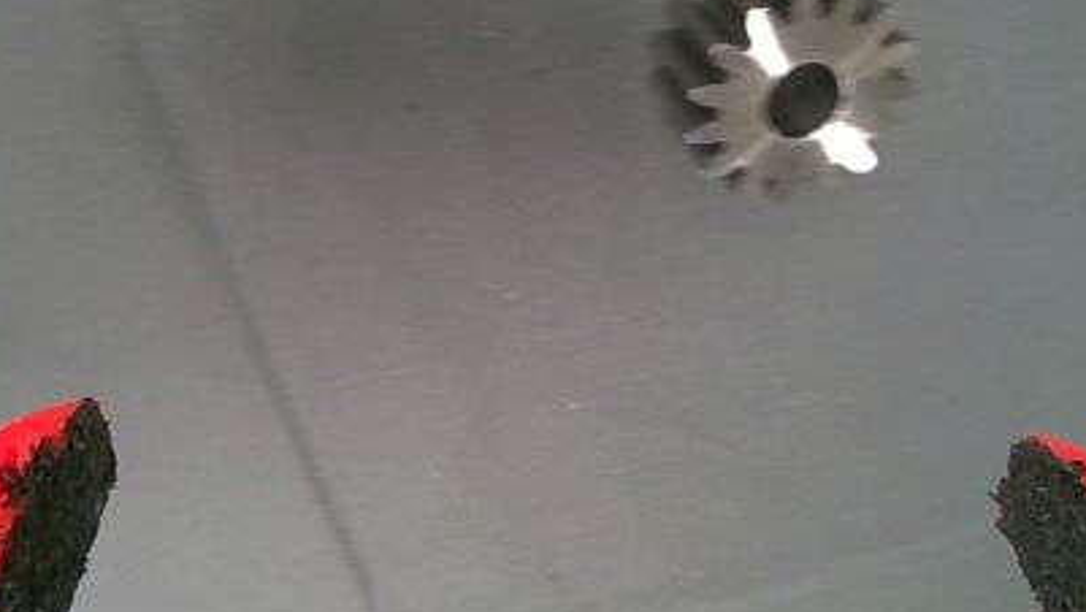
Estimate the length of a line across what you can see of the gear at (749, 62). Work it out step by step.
True size ≈ 4.3 cm
Endpoints: (670, 28), (889, 122)
Apparent size = √((889 − 670)² + (122 − 28)²) = 238 px
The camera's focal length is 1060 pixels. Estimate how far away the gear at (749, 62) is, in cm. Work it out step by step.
Distance from the camera = focal length × true size / apparent size = 1060 × 4.3 / 238 = 19.2 cm
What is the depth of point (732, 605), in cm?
29.2
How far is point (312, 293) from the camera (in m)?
0.218
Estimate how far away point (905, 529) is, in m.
0.287
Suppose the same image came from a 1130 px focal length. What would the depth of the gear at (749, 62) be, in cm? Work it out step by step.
Distance from the camera = focal length × true size / apparent size = 1130 × 4.3 / 238 = 20.4 cm
